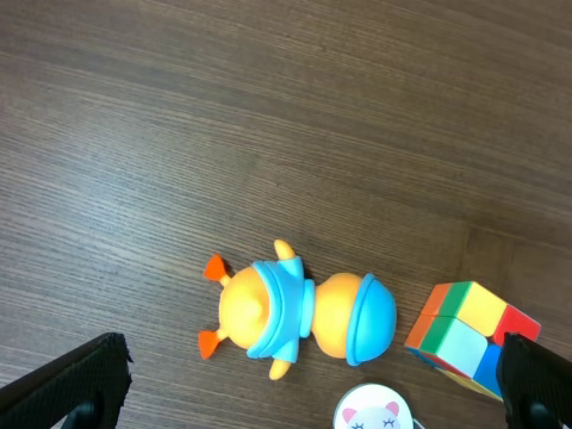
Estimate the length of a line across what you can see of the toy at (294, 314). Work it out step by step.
True size ~ 10.0 cm
Edges: (222, 293), (389, 344)
Size in the image = sqrt((389 - 222)**2 + (344 - 293)**2) = 175 px
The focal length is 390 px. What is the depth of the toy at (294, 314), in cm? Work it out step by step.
Depth = focal length * true size / size in the image = 390 * 10.0 / 175 = 22.3 cm
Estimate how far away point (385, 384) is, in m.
0.255
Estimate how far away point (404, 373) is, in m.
0.258
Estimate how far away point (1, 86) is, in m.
0.268
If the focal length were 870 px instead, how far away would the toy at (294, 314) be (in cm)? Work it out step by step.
Depth = focal length * true size / size in the image = 870 * 10.0 / 175 = 49.7 cm
